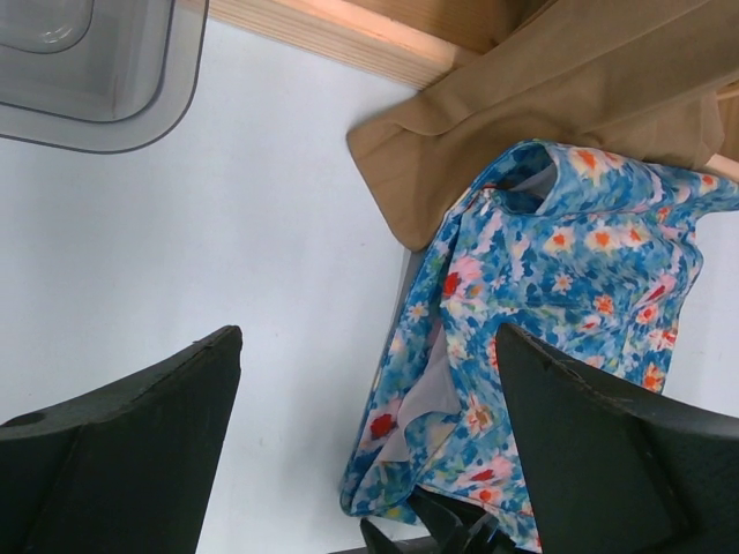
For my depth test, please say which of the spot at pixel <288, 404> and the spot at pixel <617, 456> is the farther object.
Looking at the spot at pixel <288, 404> and the spot at pixel <617, 456>, the one further back is the spot at pixel <288, 404>.
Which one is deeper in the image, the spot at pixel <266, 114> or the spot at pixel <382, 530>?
Of the pair the spot at pixel <382, 530> and the spot at pixel <266, 114>, the one farther out is the spot at pixel <382, 530>.
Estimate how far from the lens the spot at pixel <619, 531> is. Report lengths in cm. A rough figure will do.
Along the camera's viewing axis, the spot at pixel <619, 531> is 8 cm out.
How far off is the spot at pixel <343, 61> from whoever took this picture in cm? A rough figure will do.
As far as I can tell, the spot at pixel <343, 61> is 32 cm from the camera.
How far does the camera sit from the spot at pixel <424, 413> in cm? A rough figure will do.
The camera is separated from the spot at pixel <424, 413> by 35 cm.
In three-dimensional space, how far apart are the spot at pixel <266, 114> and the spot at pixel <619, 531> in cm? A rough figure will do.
Taking depth into account, the spot at pixel <266, 114> and the spot at pixel <619, 531> are 30 cm apart.
